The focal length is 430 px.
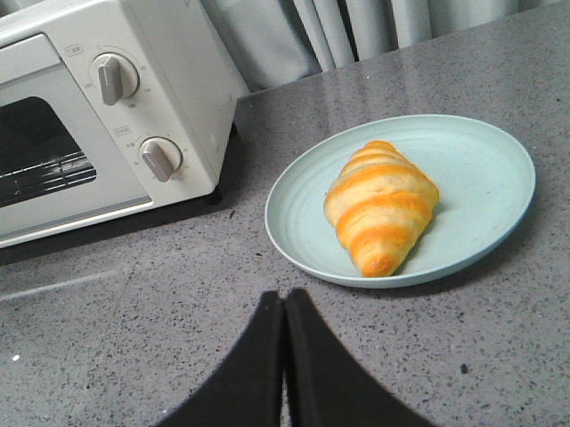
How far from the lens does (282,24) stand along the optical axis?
2.045ft

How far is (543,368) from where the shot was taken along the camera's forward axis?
222 millimetres

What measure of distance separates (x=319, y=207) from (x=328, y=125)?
0.520ft

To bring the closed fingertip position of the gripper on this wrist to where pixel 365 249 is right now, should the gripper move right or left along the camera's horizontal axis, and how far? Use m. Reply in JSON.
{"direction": "right", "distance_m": 0.050}

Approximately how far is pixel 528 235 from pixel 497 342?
0.284 ft

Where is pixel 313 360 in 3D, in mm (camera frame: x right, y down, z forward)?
(5, 28, 79)

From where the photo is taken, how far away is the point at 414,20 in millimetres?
598

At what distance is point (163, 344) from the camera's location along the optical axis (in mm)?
318

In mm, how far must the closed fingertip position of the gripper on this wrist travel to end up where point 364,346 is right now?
164

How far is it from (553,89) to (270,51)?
0.384m

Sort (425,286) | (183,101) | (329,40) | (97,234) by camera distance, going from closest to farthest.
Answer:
1. (425,286)
2. (183,101)
3. (97,234)
4. (329,40)

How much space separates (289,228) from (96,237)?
232 millimetres

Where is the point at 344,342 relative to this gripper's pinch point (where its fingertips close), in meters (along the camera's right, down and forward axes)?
(0.034, 0.055, 0.155)

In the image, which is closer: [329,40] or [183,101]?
[183,101]

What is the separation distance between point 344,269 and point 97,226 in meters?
0.308

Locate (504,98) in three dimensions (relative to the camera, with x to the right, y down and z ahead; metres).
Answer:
(0.212, -0.104, 0.432)

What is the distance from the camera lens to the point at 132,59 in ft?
1.118

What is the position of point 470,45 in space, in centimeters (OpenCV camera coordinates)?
(23.0, -20.0, 55.4)

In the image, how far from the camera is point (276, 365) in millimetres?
78

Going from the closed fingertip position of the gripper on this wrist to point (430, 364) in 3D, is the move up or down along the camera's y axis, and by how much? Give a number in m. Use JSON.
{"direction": "down", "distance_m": 0.057}

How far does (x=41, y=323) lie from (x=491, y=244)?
1.203 ft

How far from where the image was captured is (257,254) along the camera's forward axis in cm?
36.5

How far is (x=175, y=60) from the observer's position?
390 mm

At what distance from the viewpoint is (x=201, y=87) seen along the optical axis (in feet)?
1.443

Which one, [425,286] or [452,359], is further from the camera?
[425,286]

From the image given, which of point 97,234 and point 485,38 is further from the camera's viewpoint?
point 485,38

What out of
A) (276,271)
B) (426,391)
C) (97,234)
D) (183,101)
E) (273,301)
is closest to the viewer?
(273,301)
